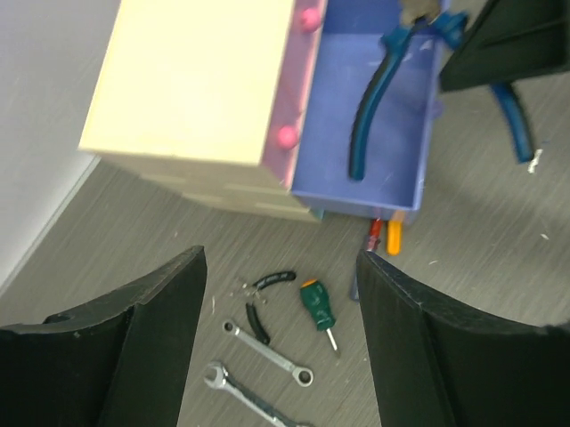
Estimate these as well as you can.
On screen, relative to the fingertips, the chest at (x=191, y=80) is higher.
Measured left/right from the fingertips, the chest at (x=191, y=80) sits 7.3cm left.
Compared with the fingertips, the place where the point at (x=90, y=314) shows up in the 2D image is lower.
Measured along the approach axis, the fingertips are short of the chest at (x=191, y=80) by 17.8cm.
